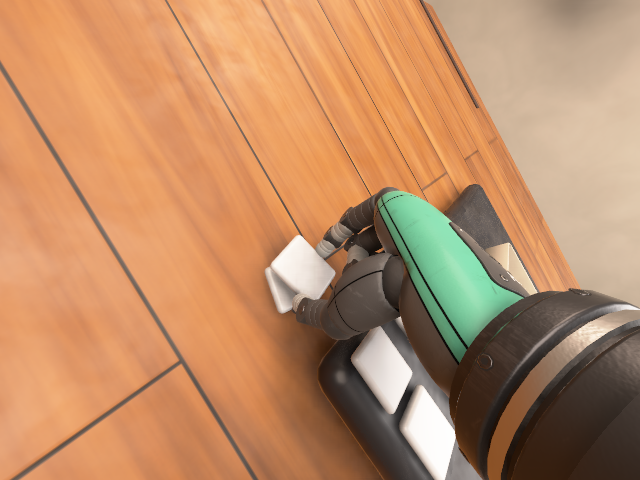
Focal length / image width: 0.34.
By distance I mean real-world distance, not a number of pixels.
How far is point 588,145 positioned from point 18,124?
7.997 feet

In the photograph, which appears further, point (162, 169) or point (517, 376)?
point (162, 169)

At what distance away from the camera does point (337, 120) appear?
0.319 meters

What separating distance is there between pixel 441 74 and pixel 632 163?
1771mm

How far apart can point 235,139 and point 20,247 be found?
158 mm

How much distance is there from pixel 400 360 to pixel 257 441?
117 millimetres

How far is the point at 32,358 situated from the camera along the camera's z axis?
118 millimetres

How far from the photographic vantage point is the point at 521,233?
649 millimetres

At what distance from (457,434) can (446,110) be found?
0.702 meters

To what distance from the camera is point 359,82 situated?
0.383 m

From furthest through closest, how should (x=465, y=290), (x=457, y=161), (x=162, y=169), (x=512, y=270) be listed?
(x=457, y=161), (x=512, y=270), (x=162, y=169), (x=465, y=290)

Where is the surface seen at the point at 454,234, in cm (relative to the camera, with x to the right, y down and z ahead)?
(5.4, -0.2, 9.6)

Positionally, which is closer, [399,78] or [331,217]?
[331,217]

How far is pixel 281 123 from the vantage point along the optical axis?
26.0 centimetres

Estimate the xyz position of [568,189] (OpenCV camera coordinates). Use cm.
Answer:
(176.2, -35.8, 168.5)

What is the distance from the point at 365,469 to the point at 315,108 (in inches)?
14.78

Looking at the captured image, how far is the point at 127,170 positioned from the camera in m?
0.164

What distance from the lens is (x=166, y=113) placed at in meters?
0.191

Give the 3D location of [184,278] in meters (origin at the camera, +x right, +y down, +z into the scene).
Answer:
(-0.094, 0.027, 0.165)

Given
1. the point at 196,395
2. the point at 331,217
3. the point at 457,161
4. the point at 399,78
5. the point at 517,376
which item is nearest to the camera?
the point at 517,376

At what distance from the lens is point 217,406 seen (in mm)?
155

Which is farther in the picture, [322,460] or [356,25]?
[356,25]

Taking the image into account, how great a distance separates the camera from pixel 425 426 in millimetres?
177
